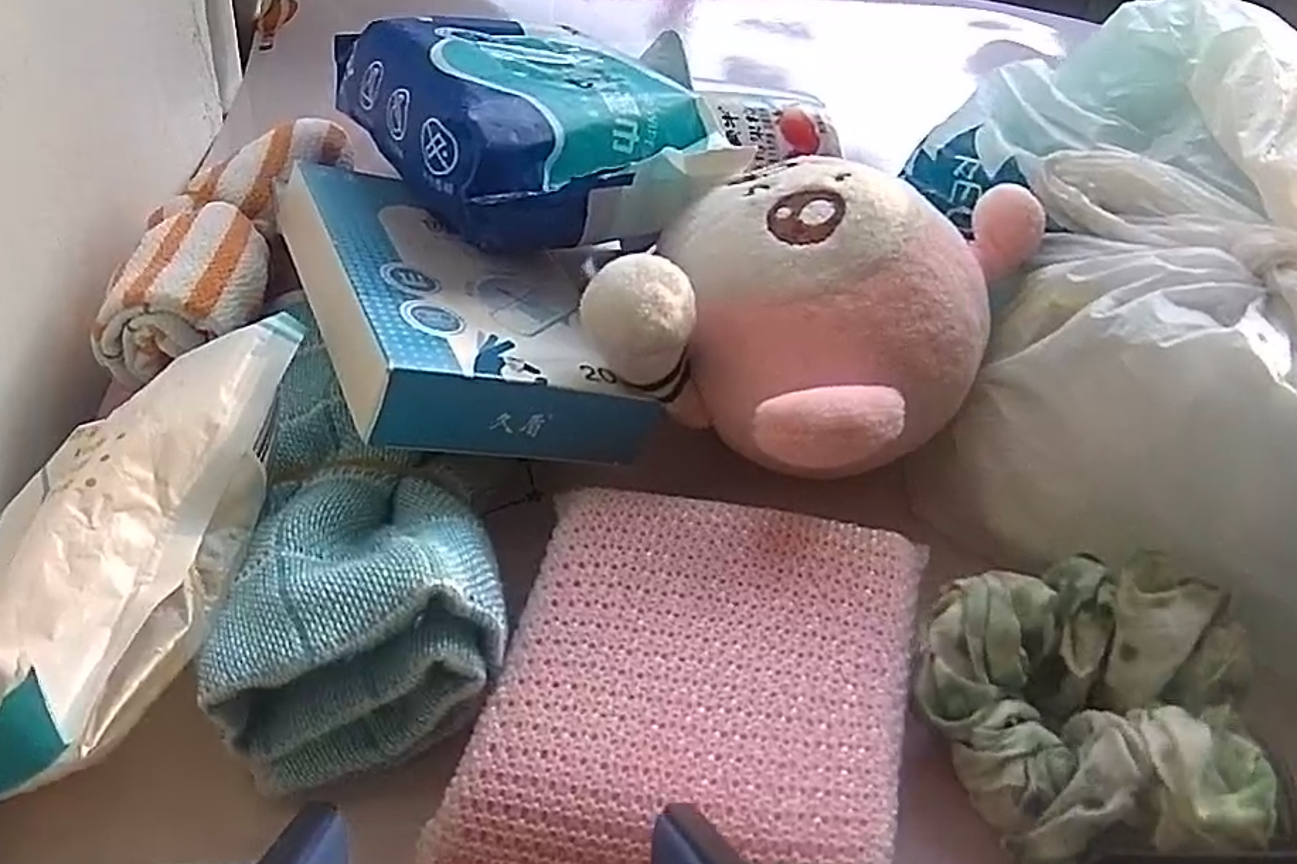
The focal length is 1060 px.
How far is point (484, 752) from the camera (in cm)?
18.5
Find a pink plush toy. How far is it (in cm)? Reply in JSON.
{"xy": [816, 293], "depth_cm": 21.7}
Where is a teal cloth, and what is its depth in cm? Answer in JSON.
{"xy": [351, 645], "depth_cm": 19.1}
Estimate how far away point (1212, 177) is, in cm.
22.5
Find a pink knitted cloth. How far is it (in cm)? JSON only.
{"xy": [698, 652], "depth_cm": 19.2}
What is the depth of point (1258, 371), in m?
0.176
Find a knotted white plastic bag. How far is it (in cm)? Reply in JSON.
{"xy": [1194, 383], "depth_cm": 18.4}
